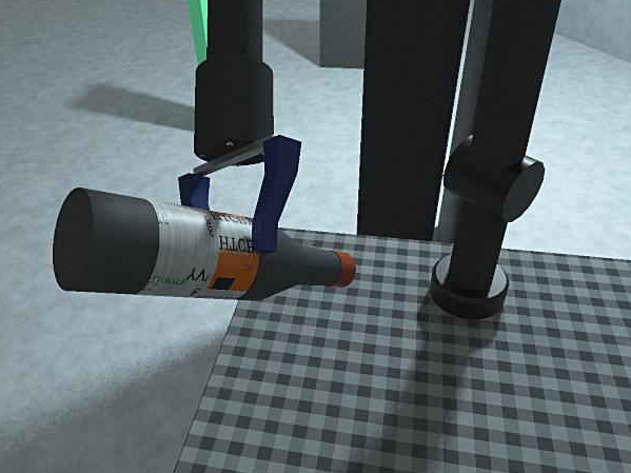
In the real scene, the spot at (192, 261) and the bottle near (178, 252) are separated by 1.2 cm, point to point.
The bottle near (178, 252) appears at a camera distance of 32.4 cm.
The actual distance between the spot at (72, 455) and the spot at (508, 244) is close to 155.2 cm.
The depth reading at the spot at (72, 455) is 137.7 cm.
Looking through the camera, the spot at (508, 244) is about 200.8 cm away.
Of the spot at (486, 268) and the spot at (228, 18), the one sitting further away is the spot at (486, 268).
